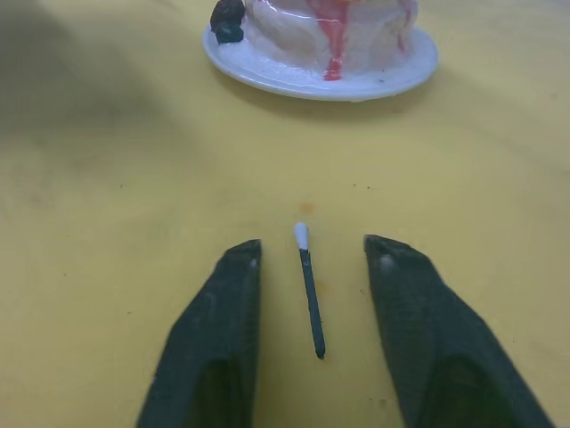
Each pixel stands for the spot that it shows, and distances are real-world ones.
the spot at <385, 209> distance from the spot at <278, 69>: 0.083 meters
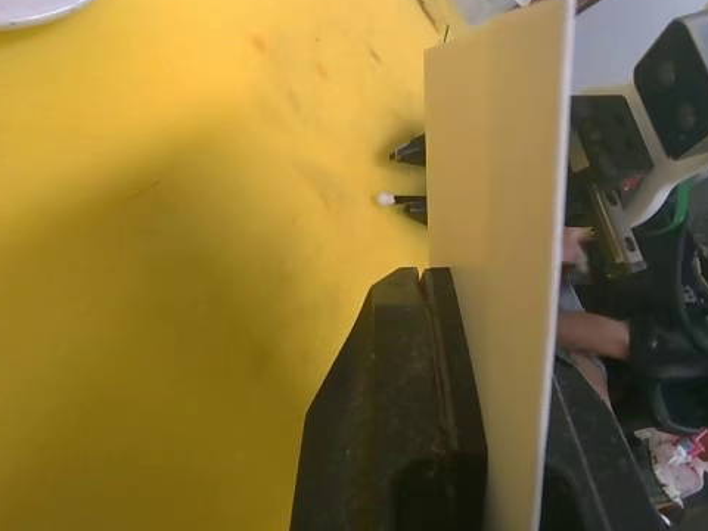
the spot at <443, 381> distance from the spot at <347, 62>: 0.196 meters
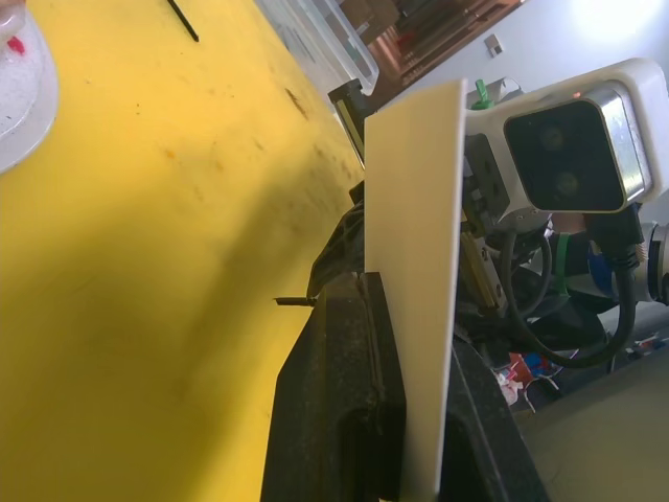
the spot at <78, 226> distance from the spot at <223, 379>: 0.070 meters
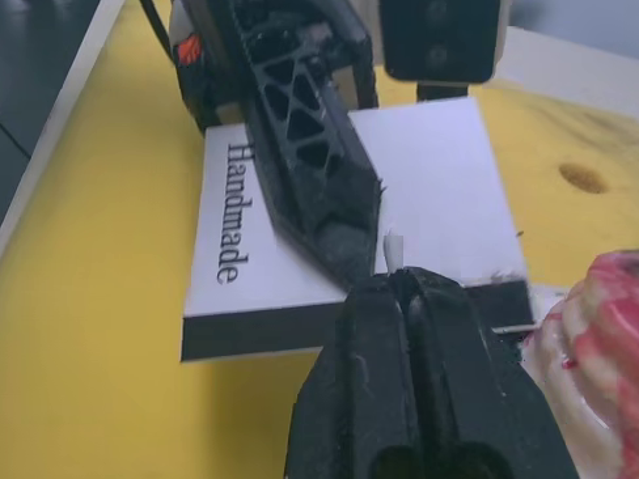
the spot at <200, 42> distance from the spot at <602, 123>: 0.448 meters
